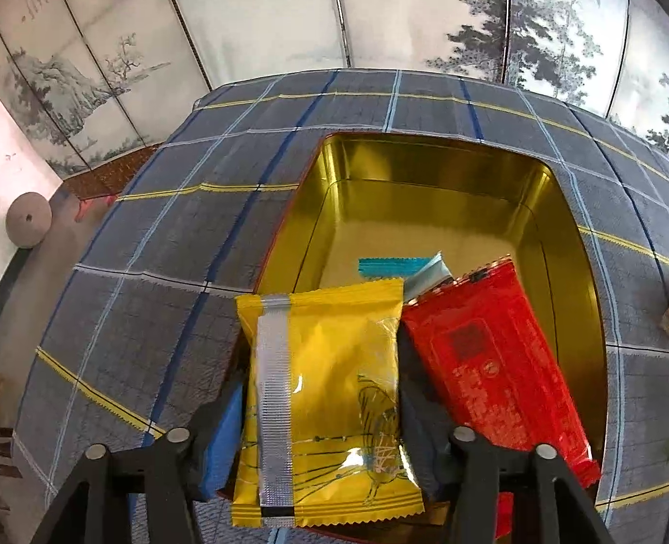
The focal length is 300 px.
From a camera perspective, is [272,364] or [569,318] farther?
[569,318]

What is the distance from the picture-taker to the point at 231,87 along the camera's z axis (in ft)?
1.543

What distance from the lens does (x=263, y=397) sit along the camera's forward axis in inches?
3.82

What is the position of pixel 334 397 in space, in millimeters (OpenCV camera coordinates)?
(0, 45, 100)

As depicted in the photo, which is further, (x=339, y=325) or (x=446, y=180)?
(x=446, y=180)

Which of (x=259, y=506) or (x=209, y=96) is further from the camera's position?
(x=209, y=96)

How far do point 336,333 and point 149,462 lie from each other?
0.262 ft

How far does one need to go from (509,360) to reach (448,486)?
61 mm

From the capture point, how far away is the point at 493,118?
11.91 inches

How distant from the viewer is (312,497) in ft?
0.275

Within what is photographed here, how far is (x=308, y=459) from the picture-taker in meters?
0.090

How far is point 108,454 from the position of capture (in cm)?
5.3

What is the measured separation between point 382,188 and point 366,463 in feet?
0.659

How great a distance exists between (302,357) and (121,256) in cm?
24.9

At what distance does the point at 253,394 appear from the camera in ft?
0.320

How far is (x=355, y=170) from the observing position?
0.231m

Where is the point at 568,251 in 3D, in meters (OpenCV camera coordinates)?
(0.148, -0.017, 0.146)

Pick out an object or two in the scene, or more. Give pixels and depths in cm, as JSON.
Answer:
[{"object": "red pack", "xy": [492, 358], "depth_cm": 10.1}, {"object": "yellow pack", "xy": [322, 397], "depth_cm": 10.0}, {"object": "gold tin", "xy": [564, 203], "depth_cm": 14.9}, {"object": "teal wrapper", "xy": [390, 267], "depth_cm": 16.4}]
